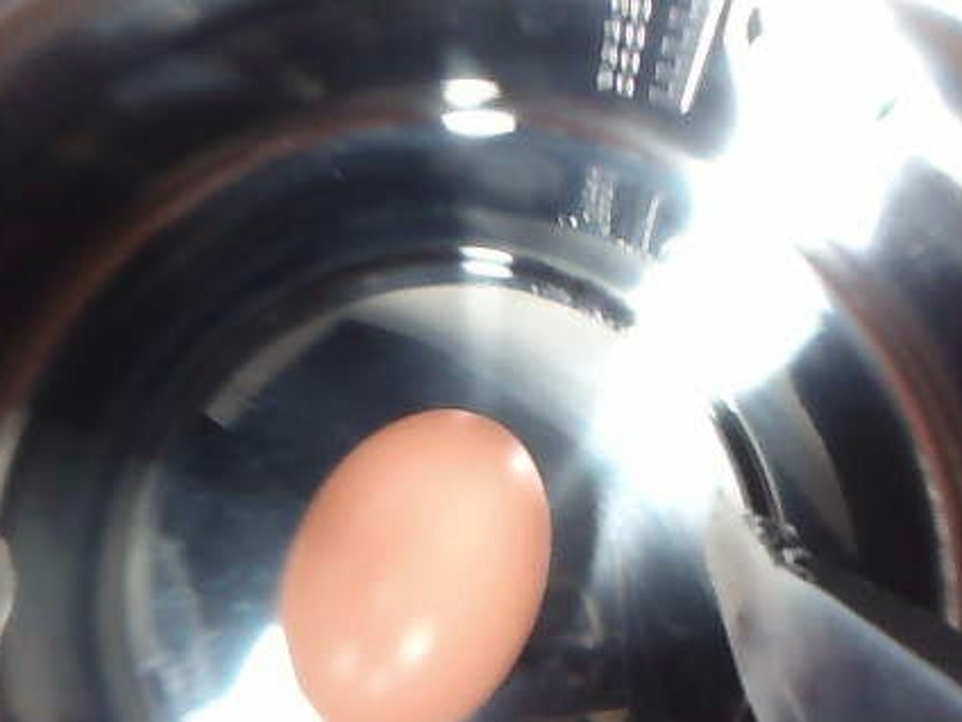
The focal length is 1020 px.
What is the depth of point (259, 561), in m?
0.212
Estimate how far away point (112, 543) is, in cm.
21.0
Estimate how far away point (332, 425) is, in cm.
21.6
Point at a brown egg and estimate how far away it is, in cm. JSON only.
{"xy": [411, 593], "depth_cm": 15.5}
